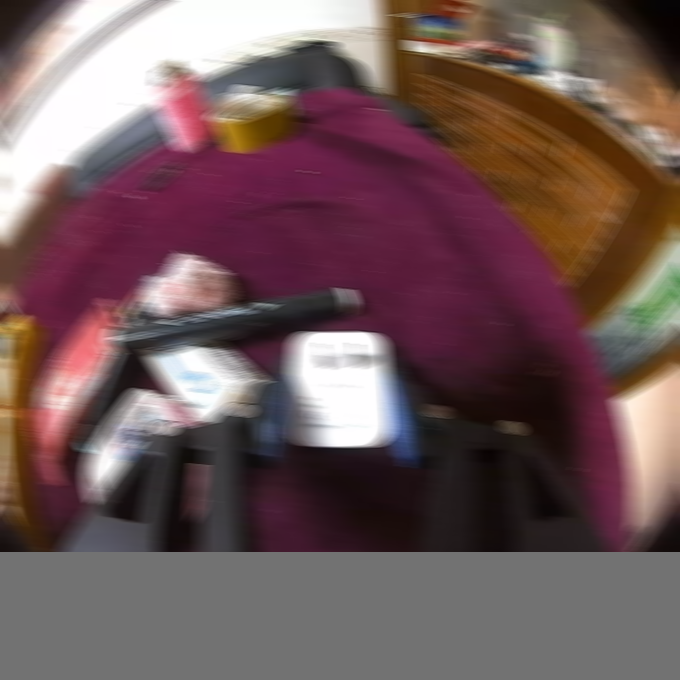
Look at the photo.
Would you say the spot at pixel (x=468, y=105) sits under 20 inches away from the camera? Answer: No.
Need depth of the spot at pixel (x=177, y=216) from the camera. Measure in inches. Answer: Around 9.4 inches.
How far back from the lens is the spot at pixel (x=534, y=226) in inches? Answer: Around 23.6 inches.
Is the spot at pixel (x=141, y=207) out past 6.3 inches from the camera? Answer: Yes.
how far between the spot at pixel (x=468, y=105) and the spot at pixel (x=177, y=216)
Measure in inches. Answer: Around 36.2 inches.
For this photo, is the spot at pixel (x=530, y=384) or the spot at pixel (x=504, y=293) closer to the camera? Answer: The spot at pixel (x=530, y=384).
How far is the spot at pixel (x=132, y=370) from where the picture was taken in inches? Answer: Around 5.3 inches.
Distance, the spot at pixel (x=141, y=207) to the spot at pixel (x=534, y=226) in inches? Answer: Around 36.4 inches.
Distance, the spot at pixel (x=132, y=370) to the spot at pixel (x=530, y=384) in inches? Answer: Around 9.7 inches.
